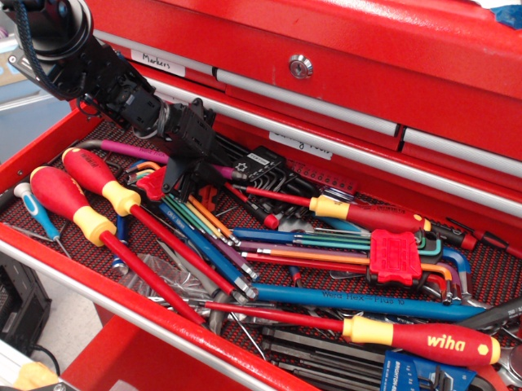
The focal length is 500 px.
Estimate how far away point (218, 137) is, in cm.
42.4
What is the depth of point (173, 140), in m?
0.404
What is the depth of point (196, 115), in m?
0.409
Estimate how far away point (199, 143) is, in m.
0.405
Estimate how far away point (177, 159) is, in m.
0.433
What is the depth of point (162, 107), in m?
0.399
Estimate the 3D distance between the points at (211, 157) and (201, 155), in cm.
1.0
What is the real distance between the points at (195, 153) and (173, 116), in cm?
3.5
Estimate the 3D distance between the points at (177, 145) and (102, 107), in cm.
6.8
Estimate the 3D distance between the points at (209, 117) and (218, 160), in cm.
6.3
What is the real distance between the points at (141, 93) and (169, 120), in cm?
3.0
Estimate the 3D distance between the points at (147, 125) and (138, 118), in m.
0.010
